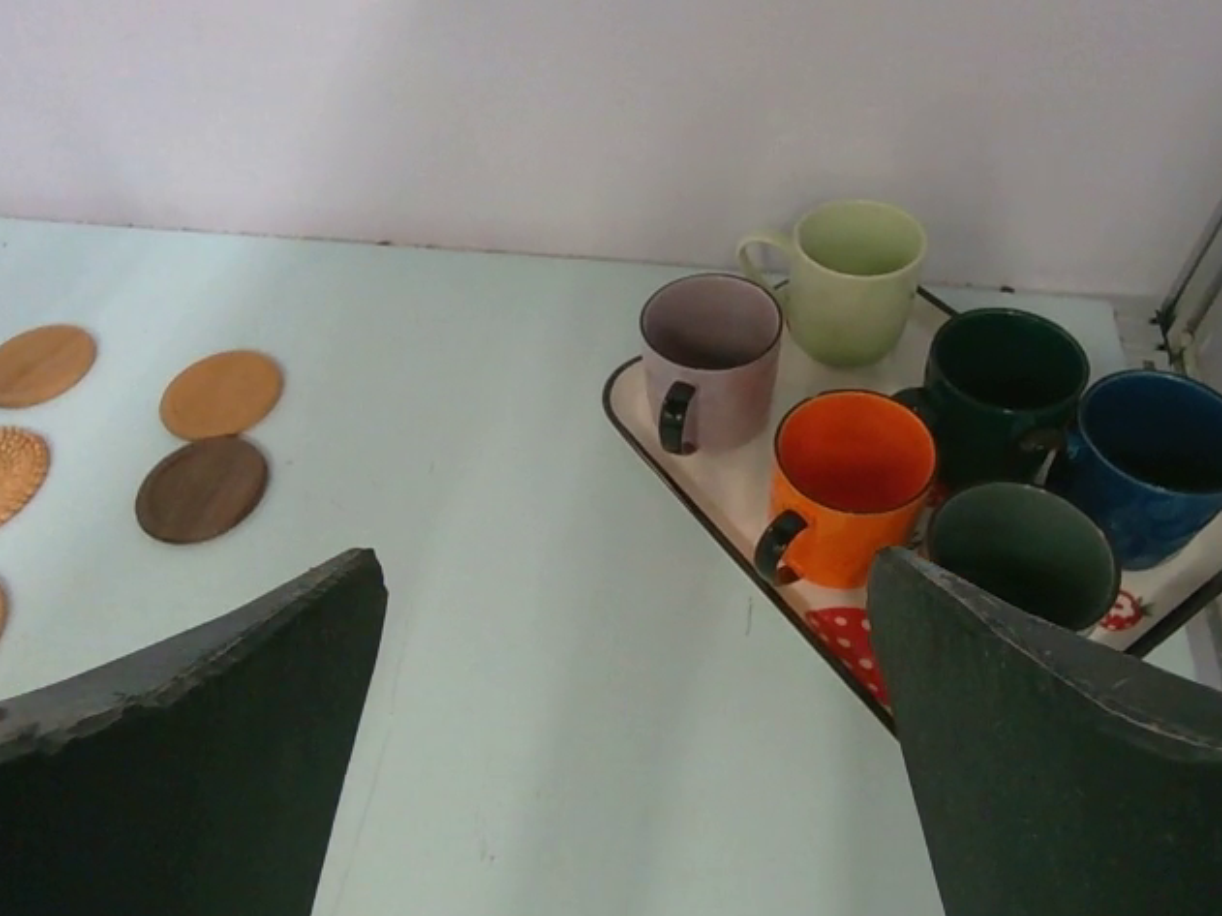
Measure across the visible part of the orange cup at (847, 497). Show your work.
Real span ≈ 11.4 cm
Edges: (832, 586), (866, 392)
Span in pixels = √((866 - 832)² + (586 - 392)²) = 197 px
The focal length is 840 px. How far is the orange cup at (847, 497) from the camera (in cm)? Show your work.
Distance from the camera = focal length · real span / span in pixels = 840 · 11.4 / 197 = 48.6 cm
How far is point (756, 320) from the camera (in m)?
0.55
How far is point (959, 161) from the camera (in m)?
0.61
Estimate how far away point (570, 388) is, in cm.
61.2
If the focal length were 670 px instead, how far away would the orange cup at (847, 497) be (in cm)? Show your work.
Distance from the camera = focal length · real span / span in pixels = 670 · 11.4 / 197 = 38.8 cm
